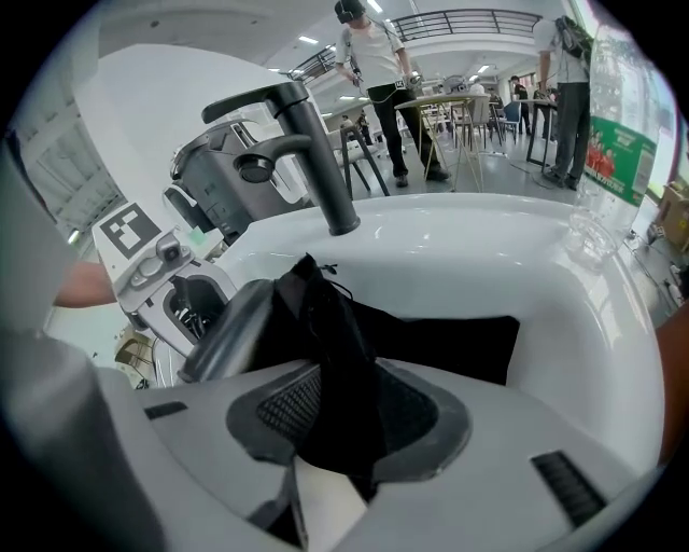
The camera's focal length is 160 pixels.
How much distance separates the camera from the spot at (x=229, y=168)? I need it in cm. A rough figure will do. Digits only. 76
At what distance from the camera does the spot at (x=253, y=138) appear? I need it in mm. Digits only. 847
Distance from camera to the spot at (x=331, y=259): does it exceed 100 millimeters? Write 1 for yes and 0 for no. 1
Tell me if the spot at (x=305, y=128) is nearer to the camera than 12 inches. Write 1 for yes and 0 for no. 1
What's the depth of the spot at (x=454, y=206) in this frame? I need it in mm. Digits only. 161
